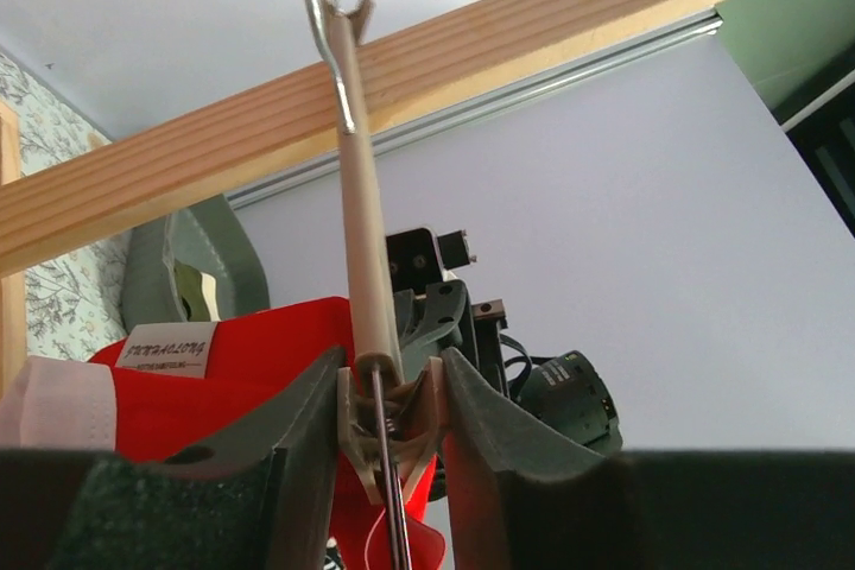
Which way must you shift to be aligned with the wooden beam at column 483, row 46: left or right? right
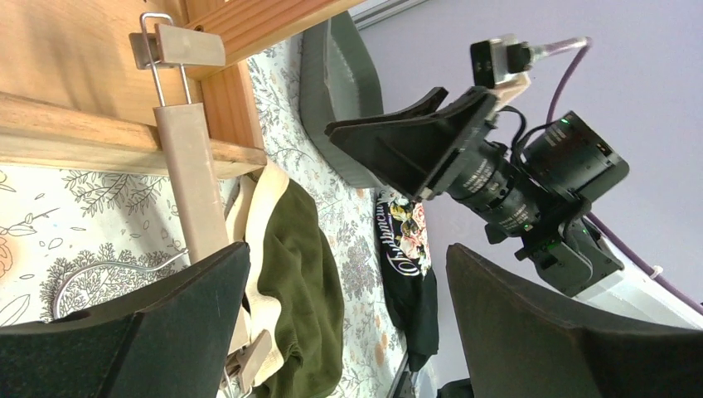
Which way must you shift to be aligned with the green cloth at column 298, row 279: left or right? left
